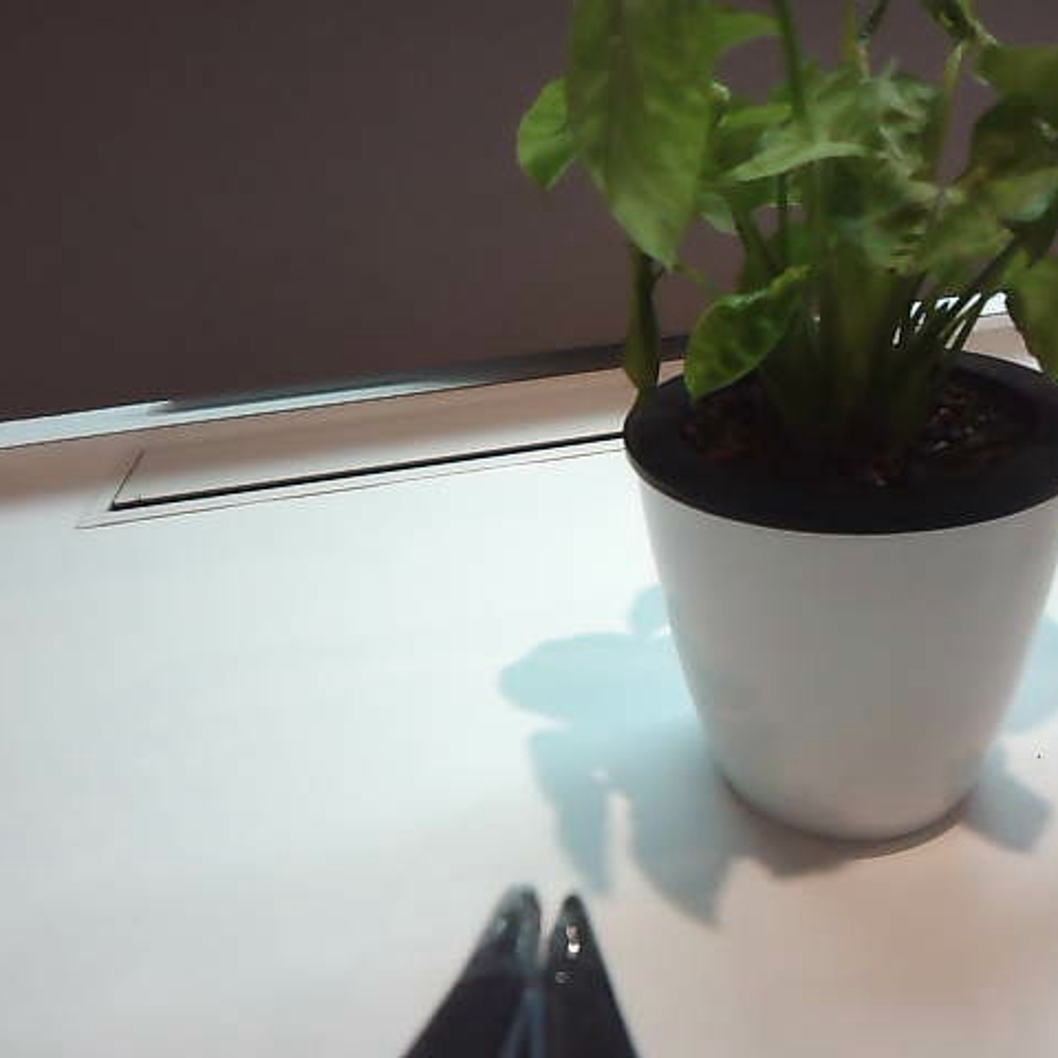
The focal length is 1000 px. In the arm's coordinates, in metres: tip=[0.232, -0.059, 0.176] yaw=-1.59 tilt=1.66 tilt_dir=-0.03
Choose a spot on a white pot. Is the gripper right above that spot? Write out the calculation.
White pot: pixel (860, 640)
Spot straight below the gripper: below the picture
Error right in the picture ≈ 0.058 m
Error up in the picture ≈ 0.154 m
Picture right, in the arm's axes = (cos(yaw), sin(yaw)) = (cos(-1.59), sin(-1.59)) = (-0.019, -1.000)
Picture up, in the arm's axes = (-sin(yaw), cos(yaw)) = (1.000, -0.019)
Move = error right × picture right + error up × picture up = 0.058 × (-0.019, -1.000) + 0.154 × (1.000, -0.019) = (0.153, -0.061) m
Goal = tip + move = (0.232, -0.059) + (0.153, -0.061) = (0.385, -0.120) m
Length of the move = √(0.153² + (-0.061)²) = 0.165 m
Lined up (within 0.02 m)? 0.165 ≥ 0.02, so no
